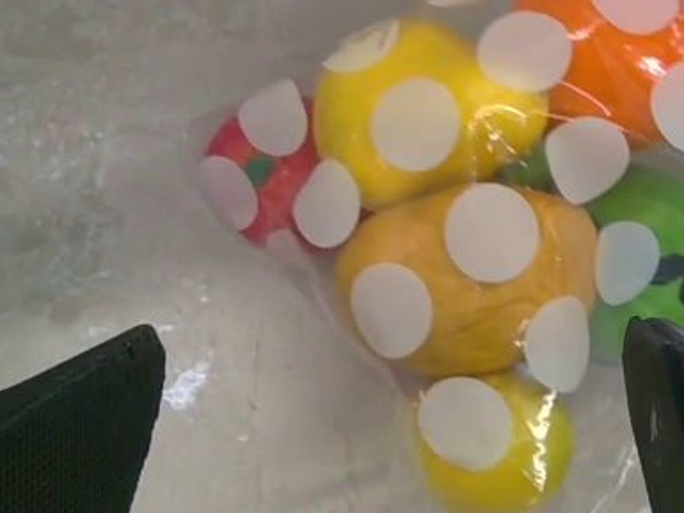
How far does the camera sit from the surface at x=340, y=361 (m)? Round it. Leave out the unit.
0.36

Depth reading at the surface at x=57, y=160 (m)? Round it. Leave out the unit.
0.36

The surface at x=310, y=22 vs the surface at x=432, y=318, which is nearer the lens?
surface at x=432, y=318

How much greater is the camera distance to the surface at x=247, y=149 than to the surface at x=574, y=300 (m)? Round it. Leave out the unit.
0.05

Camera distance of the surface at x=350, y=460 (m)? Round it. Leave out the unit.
0.35

